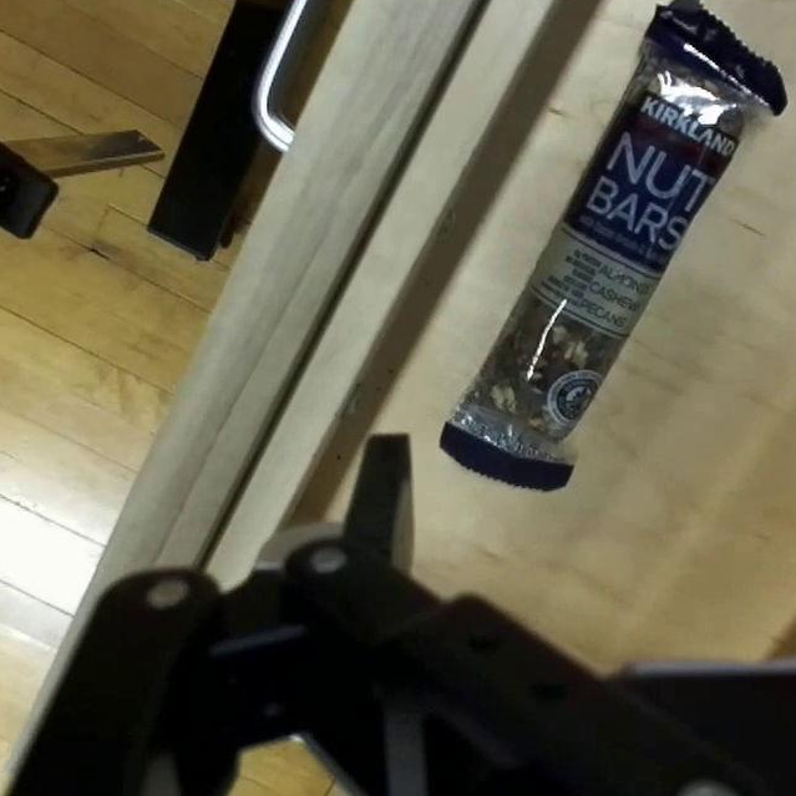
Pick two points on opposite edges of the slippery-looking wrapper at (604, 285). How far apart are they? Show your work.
Physical size ≈ 15.7 cm
Edge pixels: (504, 481), (733, 33)
Size in the image = √((733 - 504)² + (481 - 33)²) = 503 px
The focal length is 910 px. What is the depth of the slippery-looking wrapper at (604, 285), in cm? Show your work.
Depth = focal length × physical size / size in the image = 910 × 15.7 / 503 = 28.4 cm
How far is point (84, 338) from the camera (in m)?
1.068
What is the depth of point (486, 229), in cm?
29.3
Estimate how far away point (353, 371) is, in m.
0.213
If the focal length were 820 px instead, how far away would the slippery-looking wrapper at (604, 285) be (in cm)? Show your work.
Depth = focal length × physical size / size in the image = 820 × 15.7 / 503 = 25.6 cm
